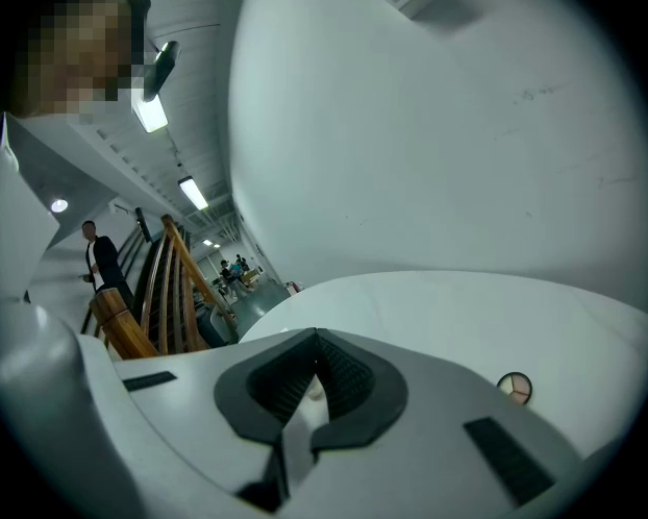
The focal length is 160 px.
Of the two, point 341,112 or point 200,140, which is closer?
point 341,112

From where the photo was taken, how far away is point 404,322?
0.304 metres

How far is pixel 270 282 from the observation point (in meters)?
4.176

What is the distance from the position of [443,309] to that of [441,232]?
0.176 metres

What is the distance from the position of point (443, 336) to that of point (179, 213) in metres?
4.020

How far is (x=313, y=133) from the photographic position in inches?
17.95

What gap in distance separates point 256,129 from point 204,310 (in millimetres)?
2292

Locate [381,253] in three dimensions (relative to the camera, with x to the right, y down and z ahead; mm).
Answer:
(200, -19, 529)

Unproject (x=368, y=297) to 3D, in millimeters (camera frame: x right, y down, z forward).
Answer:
(129, 112, 448)

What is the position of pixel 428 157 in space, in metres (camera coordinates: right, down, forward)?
(0.219, -0.209, 0.259)

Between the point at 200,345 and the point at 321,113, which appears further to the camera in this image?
the point at 200,345

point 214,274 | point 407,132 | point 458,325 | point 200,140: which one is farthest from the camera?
point 214,274

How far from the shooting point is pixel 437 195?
0.290 meters

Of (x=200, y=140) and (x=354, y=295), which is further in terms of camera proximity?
(x=200, y=140)

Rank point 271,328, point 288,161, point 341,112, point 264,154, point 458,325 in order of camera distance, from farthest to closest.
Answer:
point 264,154
point 288,161
point 271,328
point 341,112
point 458,325

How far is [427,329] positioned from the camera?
0.257 metres

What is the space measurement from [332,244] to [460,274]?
0.547 meters

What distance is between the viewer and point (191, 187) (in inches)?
65.95

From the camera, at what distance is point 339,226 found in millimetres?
651

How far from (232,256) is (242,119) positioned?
3.868 m

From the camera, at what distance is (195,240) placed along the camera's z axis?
11.470 ft

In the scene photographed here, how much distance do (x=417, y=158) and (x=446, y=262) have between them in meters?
0.260

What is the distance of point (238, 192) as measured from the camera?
2.059 m
